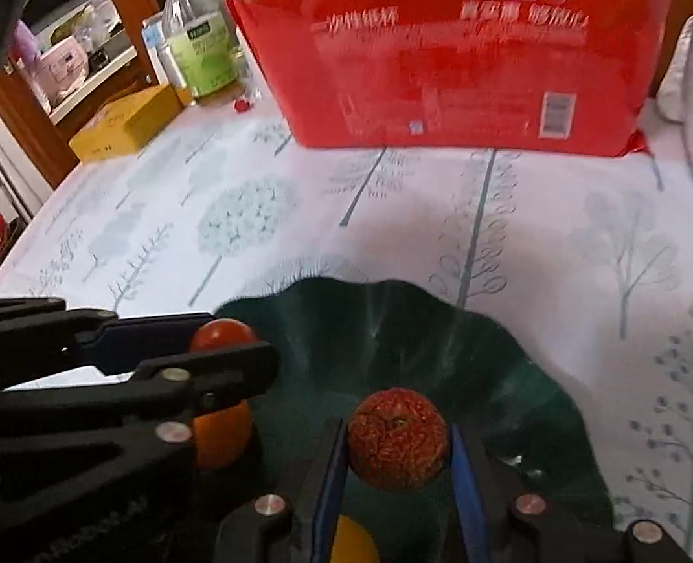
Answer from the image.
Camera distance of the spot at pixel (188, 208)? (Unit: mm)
325 millimeters
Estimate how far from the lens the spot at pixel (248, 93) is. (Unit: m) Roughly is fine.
0.43 meters
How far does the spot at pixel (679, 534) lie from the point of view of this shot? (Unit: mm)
99 millimeters
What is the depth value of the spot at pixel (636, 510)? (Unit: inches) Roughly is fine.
5 inches
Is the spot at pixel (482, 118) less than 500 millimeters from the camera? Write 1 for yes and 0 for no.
1
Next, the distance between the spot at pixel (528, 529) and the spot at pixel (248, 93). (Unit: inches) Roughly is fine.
19 inches
